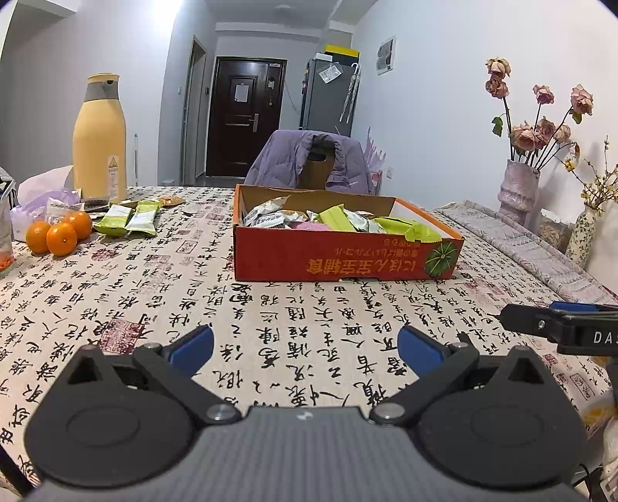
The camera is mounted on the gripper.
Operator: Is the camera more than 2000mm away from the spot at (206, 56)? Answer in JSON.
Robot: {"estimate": true}
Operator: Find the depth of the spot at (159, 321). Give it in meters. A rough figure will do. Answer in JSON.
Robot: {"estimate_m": 0.25}
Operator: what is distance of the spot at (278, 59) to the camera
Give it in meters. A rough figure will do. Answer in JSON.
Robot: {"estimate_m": 3.95}
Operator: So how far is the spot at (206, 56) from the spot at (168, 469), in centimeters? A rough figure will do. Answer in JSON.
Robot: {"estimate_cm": 467}
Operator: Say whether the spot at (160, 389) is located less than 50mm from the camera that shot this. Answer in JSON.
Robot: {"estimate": false}
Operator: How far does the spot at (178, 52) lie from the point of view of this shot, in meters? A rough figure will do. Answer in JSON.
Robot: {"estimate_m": 2.26}
